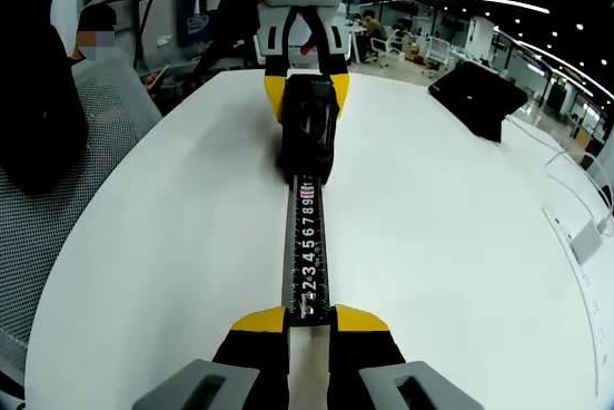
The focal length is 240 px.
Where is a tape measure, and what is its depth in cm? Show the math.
Location: (306, 259)
Opposite edges: (286, 251), (325, 249)
Size in pixels = sqrt((325 - 286)^2 + (251 - 249)^2) = 39 px
Physical size: about 2.5 cm
Distance = focal length * physical size / size in pixels = 240 * 2.5 / 39 = 15.4 cm
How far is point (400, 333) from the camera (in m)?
0.12
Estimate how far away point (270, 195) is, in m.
0.20
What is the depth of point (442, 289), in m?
0.14
